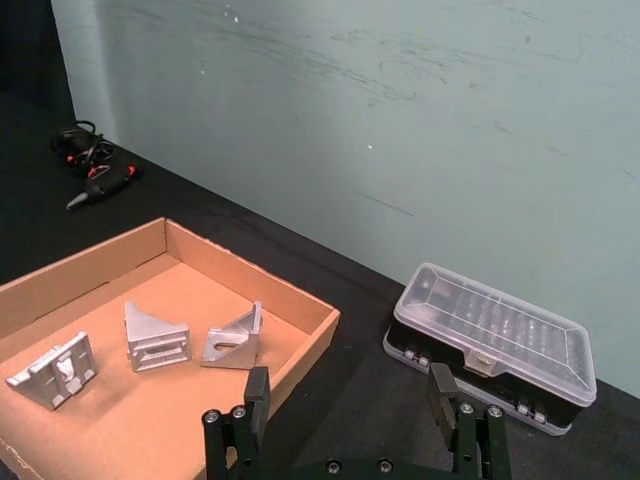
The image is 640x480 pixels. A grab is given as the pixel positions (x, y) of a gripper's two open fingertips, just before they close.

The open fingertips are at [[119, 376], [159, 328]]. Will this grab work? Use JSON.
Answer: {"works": true}

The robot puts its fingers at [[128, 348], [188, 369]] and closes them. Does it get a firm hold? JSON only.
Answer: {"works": false, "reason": "finger_hits_object"}

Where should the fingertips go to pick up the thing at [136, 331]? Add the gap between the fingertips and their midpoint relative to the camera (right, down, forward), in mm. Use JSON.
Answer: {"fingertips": [[109, 337], [200, 361]], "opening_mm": 71, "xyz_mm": [-122, 80, 289]}

